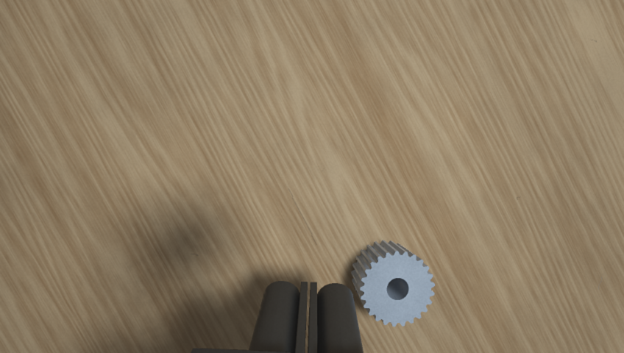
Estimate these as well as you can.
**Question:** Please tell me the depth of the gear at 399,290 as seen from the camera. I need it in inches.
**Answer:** 4.7 inches

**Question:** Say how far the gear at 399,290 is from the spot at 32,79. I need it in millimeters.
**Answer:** 189 millimeters

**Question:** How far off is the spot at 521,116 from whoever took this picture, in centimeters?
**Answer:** 13.4 centimeters

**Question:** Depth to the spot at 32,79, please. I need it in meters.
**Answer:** 0.120 meters

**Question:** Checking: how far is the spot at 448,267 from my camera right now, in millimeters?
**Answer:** 133 millimeters

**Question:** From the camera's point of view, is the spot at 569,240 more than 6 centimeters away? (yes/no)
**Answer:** yes

